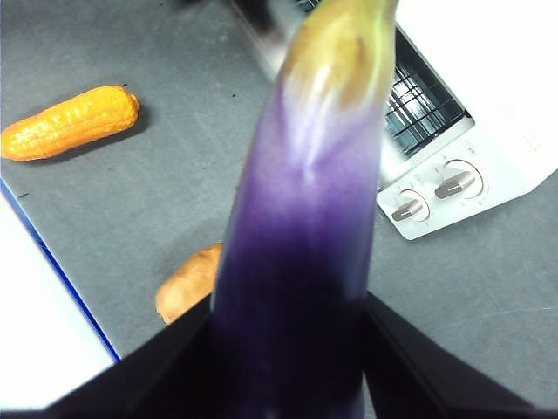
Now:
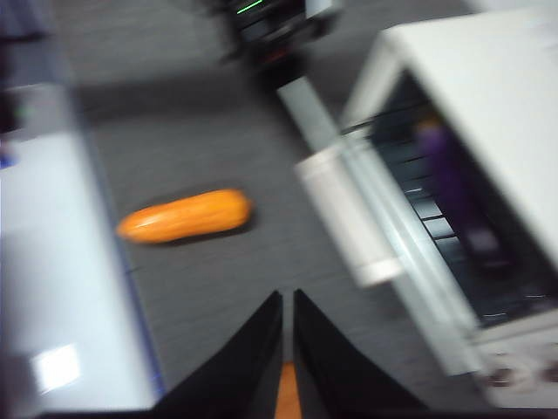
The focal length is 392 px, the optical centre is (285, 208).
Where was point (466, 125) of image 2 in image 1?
out of view
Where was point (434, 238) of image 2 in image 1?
hidden
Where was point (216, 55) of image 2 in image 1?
out of view
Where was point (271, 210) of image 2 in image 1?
[166, 103]
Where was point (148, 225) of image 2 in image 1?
[24, 140]
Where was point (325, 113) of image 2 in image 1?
out of view
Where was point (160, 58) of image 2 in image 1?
out of view
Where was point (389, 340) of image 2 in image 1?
hidden
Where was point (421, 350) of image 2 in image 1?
hidden
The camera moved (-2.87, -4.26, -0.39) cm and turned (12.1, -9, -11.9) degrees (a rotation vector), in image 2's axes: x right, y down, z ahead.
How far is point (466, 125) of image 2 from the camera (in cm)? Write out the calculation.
Match in image 1: out of view, so can't triangulate
Depth by eye ≈ 34.4 cm
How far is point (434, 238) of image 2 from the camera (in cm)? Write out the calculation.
Match in image 1: hidden, so can't triangulate
Depth by eye ≈ 43.7 cm
